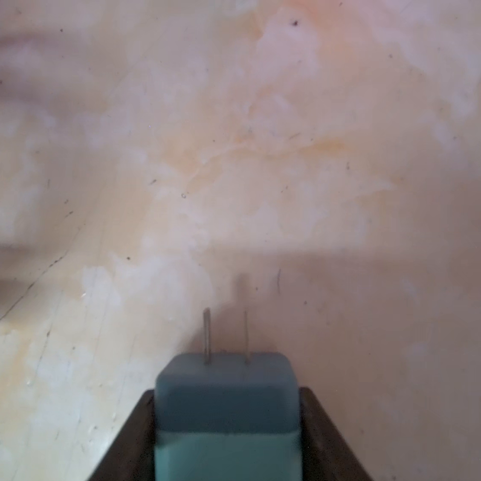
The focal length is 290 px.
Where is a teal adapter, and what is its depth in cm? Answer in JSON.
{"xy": [227, 442], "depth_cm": 7.6}
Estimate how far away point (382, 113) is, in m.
0.107
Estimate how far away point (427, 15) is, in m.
0.108
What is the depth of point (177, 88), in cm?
12.2
